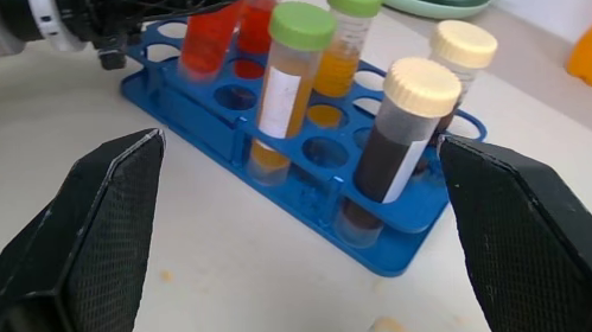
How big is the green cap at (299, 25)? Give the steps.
Real size ≈ 3.3 cm
Endpoints: (272, 19), (332, 34)
Size in pixels = √((332 − 272)² + (34 − 19)²) = 62 px
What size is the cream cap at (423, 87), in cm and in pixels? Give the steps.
Real size ≈ 3.4 cm
Endpoints: (389, 71), (454, 103)
Size in pixels = √((454 − 389)² + (103 − 71)²) = 72 px
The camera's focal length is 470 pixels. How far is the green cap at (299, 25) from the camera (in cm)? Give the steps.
Depth = focal length × real size ÷ size in pixels = 470 × 3.3 ÷ 62 = 25.0 cm
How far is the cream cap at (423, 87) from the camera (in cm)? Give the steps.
Depth = focal length × real size ÷ size in pixels = 470 × 3.4 ÷ 72 = 22.2 cm
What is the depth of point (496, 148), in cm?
8.7
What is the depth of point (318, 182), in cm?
29.3
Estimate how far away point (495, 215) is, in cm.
7.9
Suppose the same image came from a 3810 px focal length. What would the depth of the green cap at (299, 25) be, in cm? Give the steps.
Depth = focal length × real size ÷ size in pixels = 3810 × 3.3 ÷ 62 = 202.8 cm
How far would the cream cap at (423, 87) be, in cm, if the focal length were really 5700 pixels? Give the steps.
Depth = focal length × real size ÷ size in pixels = 5700 × 3.4 ÷ 72 = 269.2 cm
